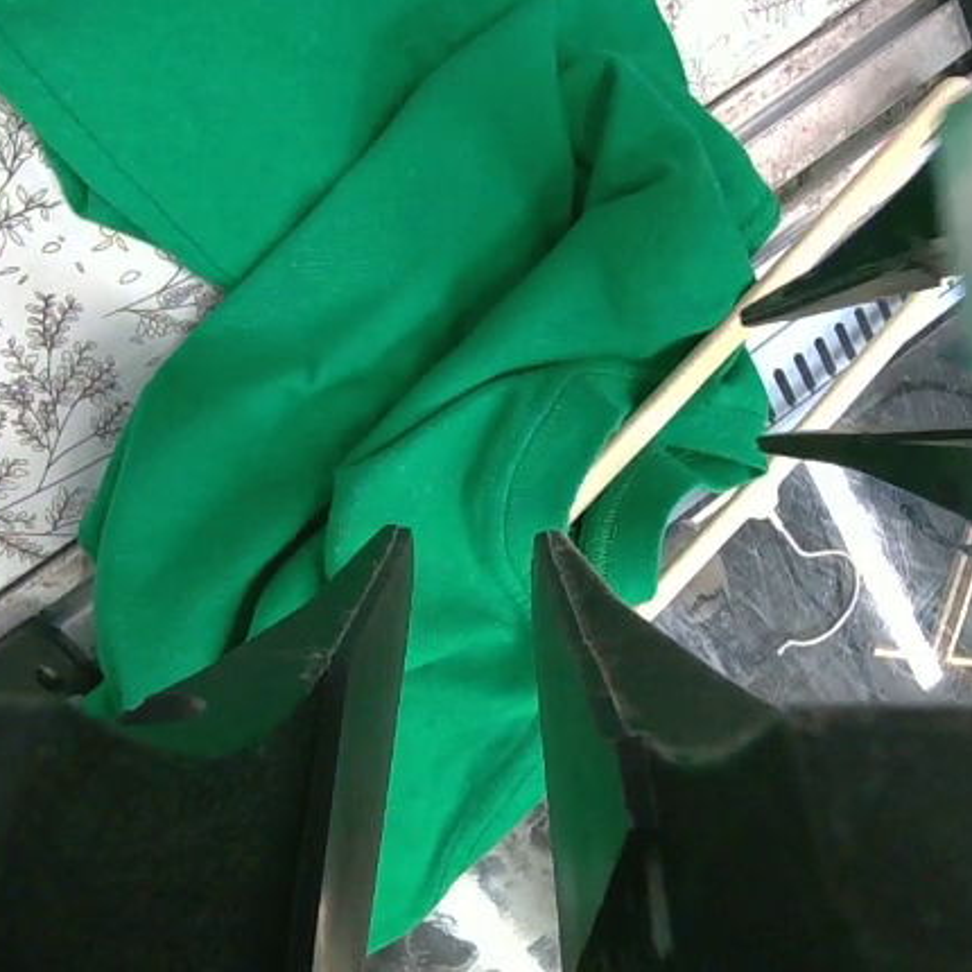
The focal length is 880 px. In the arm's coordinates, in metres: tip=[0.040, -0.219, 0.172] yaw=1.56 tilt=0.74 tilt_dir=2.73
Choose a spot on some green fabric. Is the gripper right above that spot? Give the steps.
Green fabric: at (398, 111)
Where the gripper would land: (327, 417)
Gap right in the image ≈ 0.022 m
Gap up in the image ≈ 0.089 m
Image right, in the arm's axes = (cos(yaw), sin(yaw)) = (cos(1.56), sin(1.56)) = (0.011, 1.000)
Image up, in the arm's axes = (-sin(yaw), cos(yaw)) = (-1.000, 0.011)
Move = gap right × image right + gap up × image up = 0.022 × (0.011, 1.000) + 0.089 × (-1.000, 0.011) = (-0.089, 0.023) m
Goal = tip + move = (0.040, -0.219) + (-0.089, 0.023) = (-0.049, -0.196) m
Length of the move = √((-0.089)² + 0.023²) = 0.092 m
Lined up (within 0.02 m)? 0.092 ≥ 0.02, so no
